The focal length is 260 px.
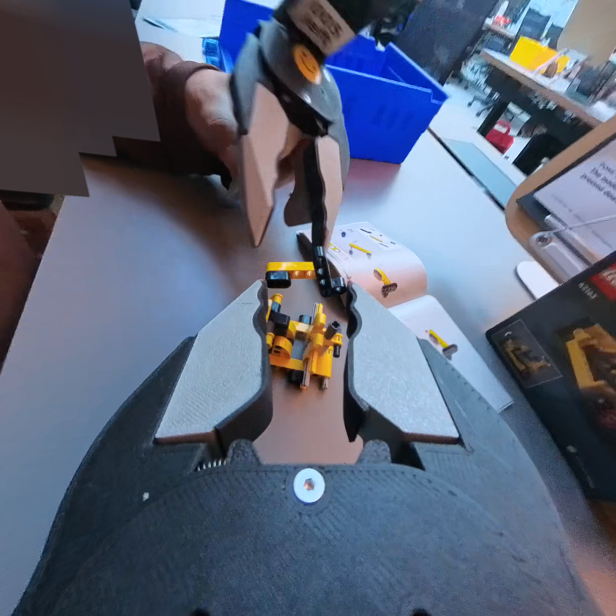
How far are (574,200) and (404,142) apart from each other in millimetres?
241

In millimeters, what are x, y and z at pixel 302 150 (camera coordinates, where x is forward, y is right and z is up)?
(210, -5, 128)

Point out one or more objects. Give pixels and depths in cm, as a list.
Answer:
- model [300,343]: 20.7 cm
- clipboard stand [573,186]: 25.1 cm
- blue bin [383,100]: 33.8 cm
- dark set box [550,366]: 21.0 cm

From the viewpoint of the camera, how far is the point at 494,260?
1.129 feet

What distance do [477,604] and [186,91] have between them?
301 millimetres

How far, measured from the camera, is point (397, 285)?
0.821 feet

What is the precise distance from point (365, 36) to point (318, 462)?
627mm

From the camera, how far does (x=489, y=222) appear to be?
398 mm

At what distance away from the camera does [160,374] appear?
7.8cm

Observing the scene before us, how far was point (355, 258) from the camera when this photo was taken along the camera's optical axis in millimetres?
247

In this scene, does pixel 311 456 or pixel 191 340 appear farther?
pixel 311 456

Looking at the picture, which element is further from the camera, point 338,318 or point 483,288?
point 483,288

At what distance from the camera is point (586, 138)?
251 millimetres

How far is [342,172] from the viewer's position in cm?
20.5

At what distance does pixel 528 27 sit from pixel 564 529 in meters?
5.058

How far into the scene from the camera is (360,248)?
26.3cm

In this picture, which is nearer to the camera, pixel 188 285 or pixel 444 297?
pixel 188 285

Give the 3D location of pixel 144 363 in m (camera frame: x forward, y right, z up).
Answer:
(0.174, -0.110, -0.037)
